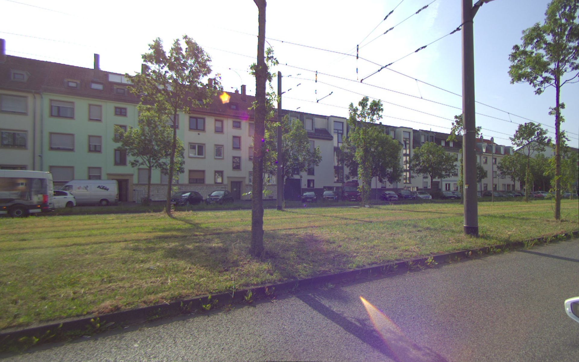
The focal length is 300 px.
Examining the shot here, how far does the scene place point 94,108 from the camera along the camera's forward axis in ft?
101

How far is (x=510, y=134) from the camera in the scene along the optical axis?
35187 mm

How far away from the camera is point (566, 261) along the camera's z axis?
19.2 ft

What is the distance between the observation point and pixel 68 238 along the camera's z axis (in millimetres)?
7286

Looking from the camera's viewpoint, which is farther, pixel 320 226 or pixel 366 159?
pixel 366 159

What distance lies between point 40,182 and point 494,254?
68.1ft

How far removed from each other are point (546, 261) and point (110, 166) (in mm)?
35185

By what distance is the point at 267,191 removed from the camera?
225 inches

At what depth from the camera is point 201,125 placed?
41.4 meters

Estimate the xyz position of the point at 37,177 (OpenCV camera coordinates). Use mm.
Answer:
(-13964, -279, 16320)

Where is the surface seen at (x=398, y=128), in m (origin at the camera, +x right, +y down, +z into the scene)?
(19.75, -9.68, 54.71)

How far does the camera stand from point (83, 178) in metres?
27.7

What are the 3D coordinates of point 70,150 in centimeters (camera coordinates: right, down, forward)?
(-2208, -308, 2965)

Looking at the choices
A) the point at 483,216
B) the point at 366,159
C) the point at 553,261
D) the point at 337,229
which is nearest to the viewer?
the point at 553,261

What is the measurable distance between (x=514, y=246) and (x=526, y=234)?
1410mm

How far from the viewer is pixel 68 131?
2962 centimetres

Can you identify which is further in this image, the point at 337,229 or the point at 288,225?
the point at 288,225

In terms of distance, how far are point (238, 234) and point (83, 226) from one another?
18.3 feet

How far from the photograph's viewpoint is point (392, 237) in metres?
7.29

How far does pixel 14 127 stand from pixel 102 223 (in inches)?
1049

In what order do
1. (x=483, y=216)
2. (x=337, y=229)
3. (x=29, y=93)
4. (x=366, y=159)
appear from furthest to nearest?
1. (x=29, y=93)
2. (x=366, y=159)
3. (x=483, y=216)
4. (x=337, y=229)

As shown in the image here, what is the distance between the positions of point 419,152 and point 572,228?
38.8 meters

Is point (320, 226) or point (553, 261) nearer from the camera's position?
point (553, 261)
